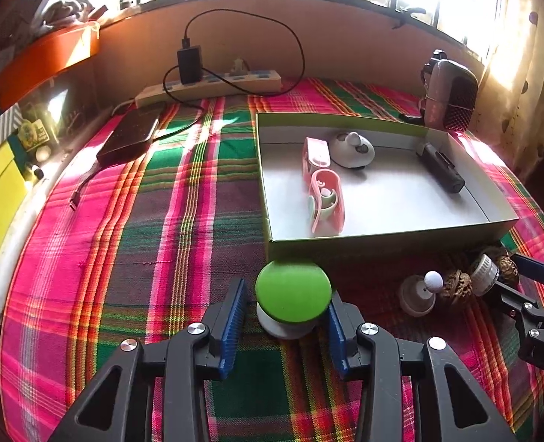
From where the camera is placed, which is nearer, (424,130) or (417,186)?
(417,186)

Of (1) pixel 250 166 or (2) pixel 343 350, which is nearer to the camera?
(2) pixel 343 350

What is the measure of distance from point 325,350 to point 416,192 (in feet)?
0.542

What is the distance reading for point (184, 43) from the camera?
0.287 metres

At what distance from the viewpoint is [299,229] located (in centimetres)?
15.4

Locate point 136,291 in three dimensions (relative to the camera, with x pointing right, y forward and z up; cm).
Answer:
(-8.5, 12.3, -4.4)

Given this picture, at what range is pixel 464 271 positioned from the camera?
13.1cm

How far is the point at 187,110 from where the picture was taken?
30.1 centimetres

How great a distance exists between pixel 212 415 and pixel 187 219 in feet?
0.424

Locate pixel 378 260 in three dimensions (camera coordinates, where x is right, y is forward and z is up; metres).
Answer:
(0.066, 0.131, -0.024)

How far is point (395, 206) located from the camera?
0.566 ft

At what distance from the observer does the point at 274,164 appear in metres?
0.200

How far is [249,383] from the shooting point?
0.306ft

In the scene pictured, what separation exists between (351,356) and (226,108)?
0.322 meters

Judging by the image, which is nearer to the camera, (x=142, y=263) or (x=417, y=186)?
(x=142, y=263)

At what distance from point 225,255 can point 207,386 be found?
0.079 m

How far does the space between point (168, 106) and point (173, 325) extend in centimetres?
34.3

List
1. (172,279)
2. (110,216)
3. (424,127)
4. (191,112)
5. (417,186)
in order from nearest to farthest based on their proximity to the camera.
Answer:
(172,279), (110,216), (417,186), (424,127), (191,112)

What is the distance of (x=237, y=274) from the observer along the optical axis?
13.3 centimetres

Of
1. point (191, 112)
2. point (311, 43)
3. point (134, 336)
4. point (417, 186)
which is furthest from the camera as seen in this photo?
point (311, 43)

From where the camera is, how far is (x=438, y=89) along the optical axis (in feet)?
0.778

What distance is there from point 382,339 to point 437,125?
0.358m

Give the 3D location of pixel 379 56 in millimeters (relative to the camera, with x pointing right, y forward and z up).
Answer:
(245, 395, 387)
